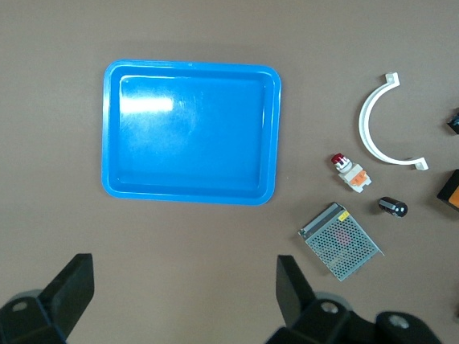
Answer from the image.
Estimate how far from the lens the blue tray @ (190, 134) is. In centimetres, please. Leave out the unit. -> 62.0
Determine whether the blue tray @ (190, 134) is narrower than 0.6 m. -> Yes
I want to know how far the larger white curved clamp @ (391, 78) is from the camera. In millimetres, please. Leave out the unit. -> 588
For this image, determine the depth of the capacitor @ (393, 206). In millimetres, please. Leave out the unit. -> 578
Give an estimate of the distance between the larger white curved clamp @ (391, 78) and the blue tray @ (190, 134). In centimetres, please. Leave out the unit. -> 40.1
